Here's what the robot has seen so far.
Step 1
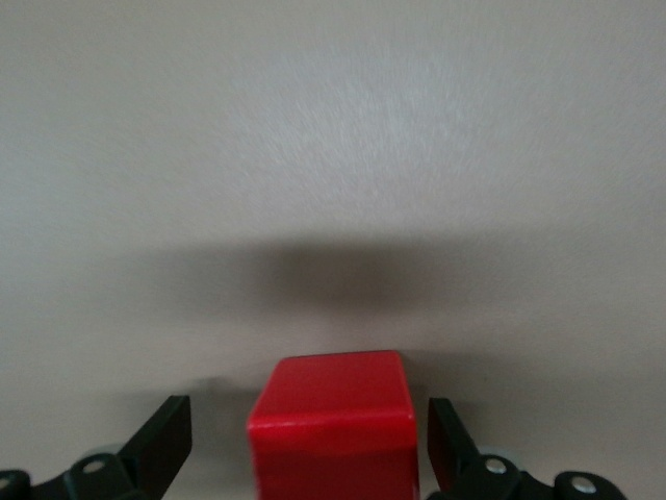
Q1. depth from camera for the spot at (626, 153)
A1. Looks like 14.5 centimetres.

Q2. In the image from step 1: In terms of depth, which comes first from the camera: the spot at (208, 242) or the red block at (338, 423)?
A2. The red block at (338, 423) is closer.

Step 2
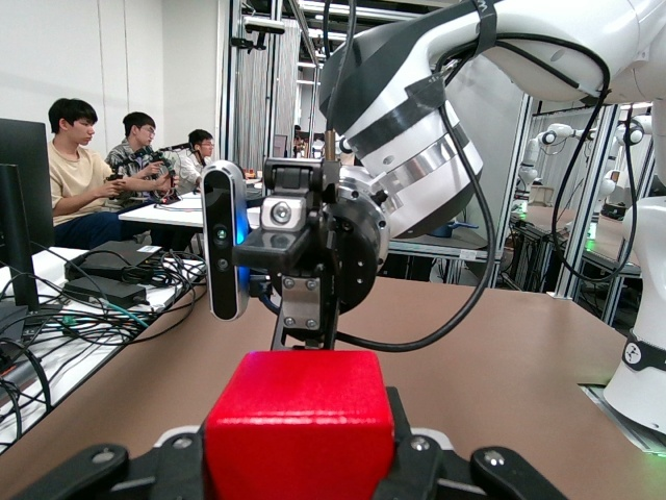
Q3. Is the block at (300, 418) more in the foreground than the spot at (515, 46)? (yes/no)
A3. yes

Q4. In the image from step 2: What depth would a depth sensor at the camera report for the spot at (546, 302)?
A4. Somewhere near 136.0 centimetres.

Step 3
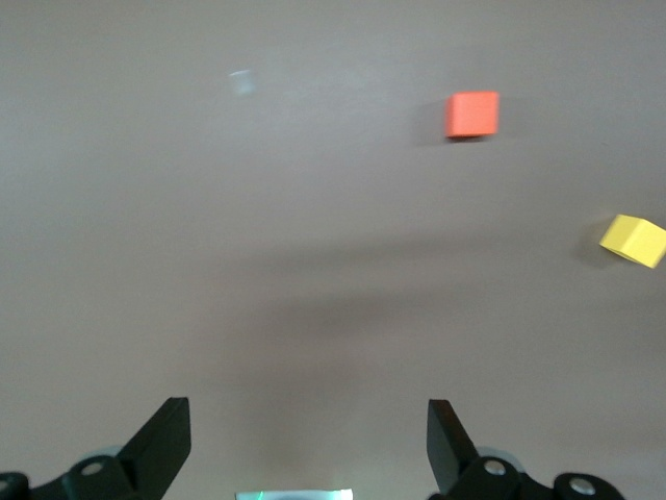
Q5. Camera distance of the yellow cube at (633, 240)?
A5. 52.0 centimetres.

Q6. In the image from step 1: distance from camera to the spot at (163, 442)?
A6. Around 12.7 centimetres.

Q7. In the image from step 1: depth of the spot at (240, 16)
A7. It's 14.5 centimetres away.

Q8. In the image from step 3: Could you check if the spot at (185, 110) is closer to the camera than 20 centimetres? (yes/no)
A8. no

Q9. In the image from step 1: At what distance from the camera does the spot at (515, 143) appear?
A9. Approximately 14.6 centimetres.

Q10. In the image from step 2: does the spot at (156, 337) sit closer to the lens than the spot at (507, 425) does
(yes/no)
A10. no

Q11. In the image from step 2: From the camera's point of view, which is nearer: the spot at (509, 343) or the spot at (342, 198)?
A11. The spot at (342, 198) is in front.

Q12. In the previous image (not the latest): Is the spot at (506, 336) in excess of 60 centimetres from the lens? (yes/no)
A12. yes

